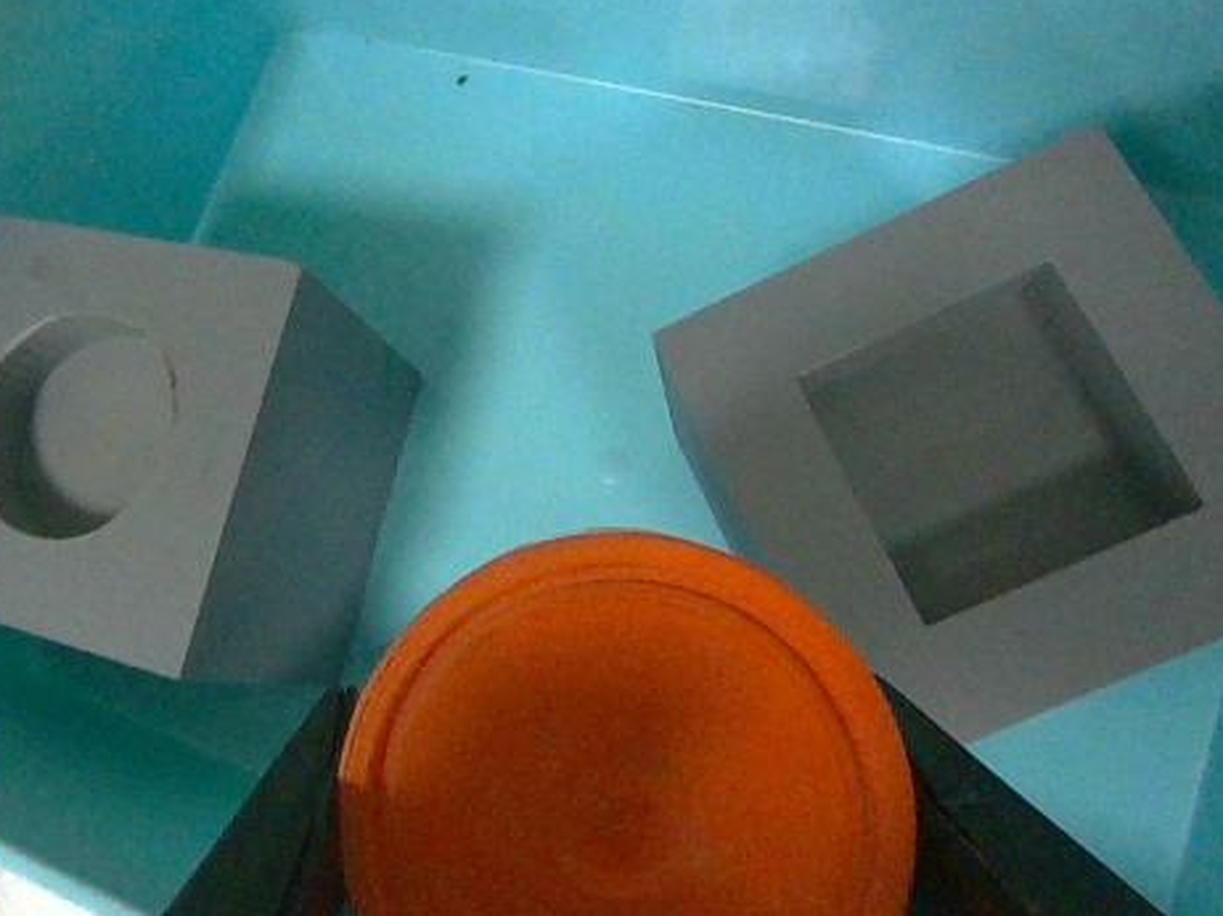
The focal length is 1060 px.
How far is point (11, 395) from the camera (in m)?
0.25
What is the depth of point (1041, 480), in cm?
18.5
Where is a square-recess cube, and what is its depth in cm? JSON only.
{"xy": [991, 427], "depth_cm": 18.9}
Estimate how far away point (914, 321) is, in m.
0.19
